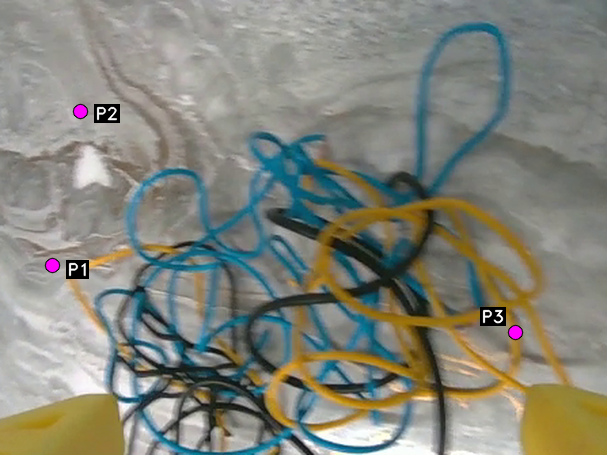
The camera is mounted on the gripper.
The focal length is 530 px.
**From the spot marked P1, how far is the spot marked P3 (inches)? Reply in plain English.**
The distance is about 7.5 inches.

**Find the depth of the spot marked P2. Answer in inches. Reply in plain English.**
Estimated at 8.5 inches.

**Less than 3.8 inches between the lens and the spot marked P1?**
No.

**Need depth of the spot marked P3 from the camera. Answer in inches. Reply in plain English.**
5.4 inches.

